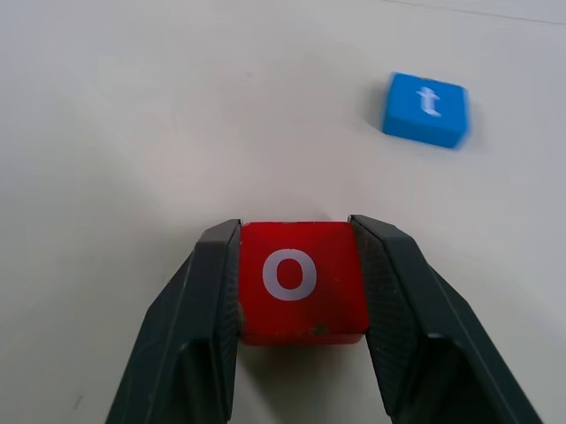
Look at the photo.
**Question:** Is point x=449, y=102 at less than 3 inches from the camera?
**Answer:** Nope.

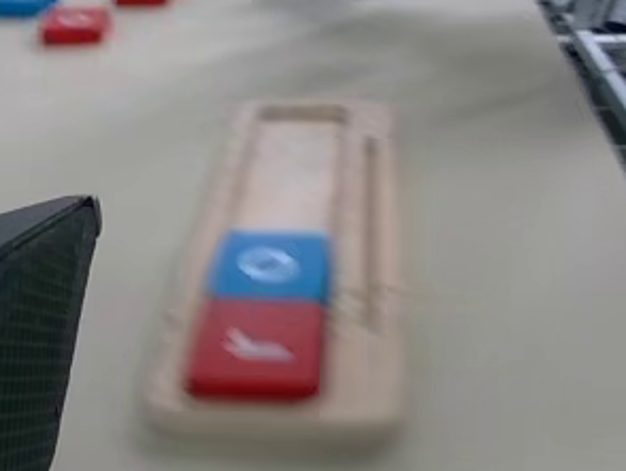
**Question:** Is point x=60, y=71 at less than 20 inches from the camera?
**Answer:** Yep.

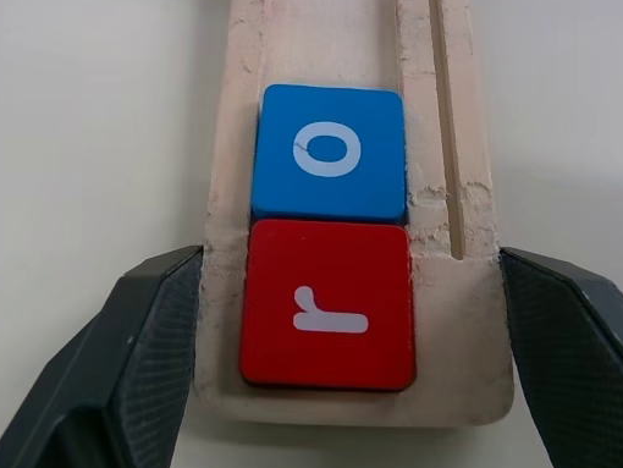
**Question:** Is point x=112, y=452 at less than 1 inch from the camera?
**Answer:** Nope.

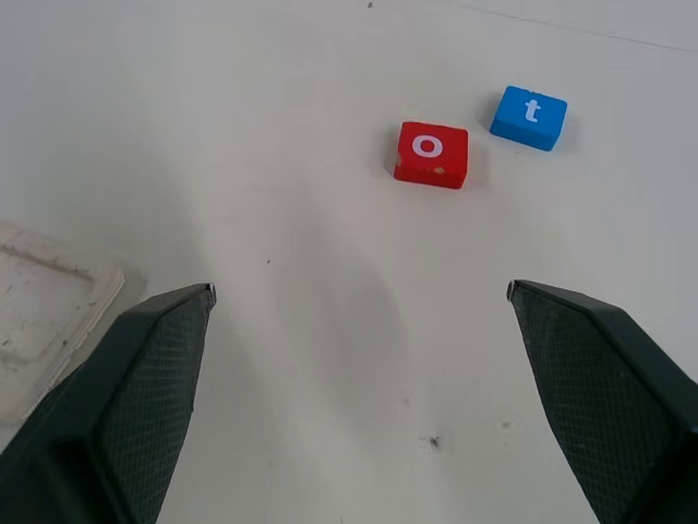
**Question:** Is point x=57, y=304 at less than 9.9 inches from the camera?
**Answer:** Yep.

